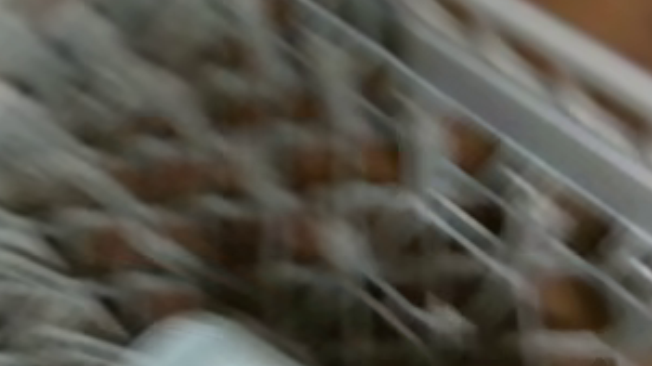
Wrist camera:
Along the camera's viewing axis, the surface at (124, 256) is 14.5 in out.
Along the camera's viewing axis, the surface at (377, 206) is 14.0 in out.
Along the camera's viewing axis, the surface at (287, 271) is 13.9 in out.
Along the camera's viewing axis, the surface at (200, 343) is 9.2 in out.
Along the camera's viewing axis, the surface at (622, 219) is 13.2 in out.
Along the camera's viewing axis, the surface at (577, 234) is 13.3 in out.
